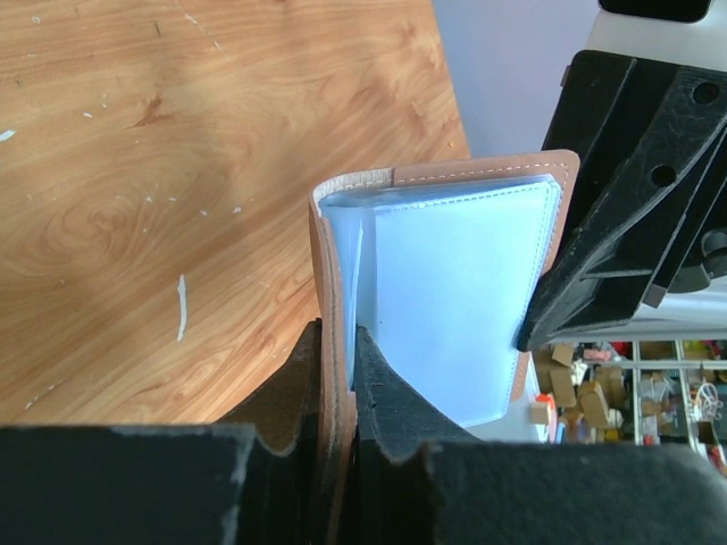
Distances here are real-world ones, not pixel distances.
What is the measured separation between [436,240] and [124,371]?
16.2 centimetres

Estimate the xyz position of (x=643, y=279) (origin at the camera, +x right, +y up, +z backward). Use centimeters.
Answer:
(11.2, -0.3, -20.1)

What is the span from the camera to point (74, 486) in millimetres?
31

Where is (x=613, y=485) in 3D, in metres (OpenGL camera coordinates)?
(0.017, -0.014, -0.033)

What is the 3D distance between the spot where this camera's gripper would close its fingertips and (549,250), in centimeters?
7.1

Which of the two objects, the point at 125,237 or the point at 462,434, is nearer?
the point at 462,434

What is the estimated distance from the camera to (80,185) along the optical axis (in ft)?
0.679

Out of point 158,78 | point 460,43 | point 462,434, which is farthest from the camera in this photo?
point 460,43

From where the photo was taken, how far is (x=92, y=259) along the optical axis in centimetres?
20.9

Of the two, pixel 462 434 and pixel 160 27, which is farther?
pixel 160 27

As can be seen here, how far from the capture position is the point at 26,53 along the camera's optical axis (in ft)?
0.632

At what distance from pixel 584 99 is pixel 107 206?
20.9cm

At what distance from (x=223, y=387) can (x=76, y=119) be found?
0.151 metres

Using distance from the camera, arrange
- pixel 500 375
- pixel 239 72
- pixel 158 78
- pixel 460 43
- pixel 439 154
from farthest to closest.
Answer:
1. pixel 460 43
2. pixel 439 154
3. pixel 239 72
4. pixel 158 78
5. pixel 500 375

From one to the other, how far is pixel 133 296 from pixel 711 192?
25.5 cm

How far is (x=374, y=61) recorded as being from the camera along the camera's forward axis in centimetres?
47.1

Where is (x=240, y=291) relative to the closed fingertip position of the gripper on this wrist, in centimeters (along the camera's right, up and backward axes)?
(-6.5, 0.8, -13.7)

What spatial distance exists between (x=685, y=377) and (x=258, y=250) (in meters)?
5.604

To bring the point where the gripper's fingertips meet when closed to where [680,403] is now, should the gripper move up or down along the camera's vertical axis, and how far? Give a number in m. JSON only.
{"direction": "down", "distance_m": 1.192}

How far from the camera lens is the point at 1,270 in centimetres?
17.7

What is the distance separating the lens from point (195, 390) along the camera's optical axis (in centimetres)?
25.1

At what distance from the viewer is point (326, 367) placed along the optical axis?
100mm

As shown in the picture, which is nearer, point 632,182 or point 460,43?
point 632,182

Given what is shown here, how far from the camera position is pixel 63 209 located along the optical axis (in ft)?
0.656

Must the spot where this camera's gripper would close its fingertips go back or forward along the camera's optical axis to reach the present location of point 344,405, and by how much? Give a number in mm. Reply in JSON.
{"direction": "back", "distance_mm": 62}

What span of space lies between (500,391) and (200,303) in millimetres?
161

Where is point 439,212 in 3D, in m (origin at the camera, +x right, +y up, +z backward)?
(0.020, 0.016, -0.130)
